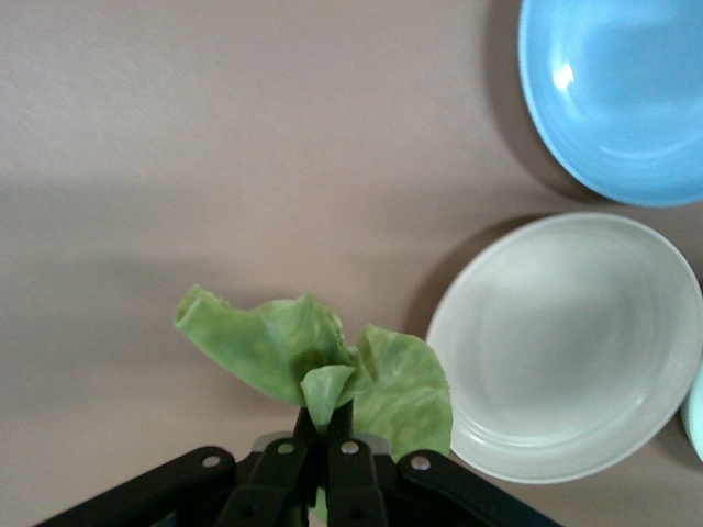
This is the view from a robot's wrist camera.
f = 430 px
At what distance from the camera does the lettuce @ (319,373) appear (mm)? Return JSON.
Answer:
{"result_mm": 133}
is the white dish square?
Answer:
no, the white dish is round.
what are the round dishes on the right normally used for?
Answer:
serving or holding food
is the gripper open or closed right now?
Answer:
closed on something leafy
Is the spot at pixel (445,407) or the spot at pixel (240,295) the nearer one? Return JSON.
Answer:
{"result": "spot at pixel (445,407)"}
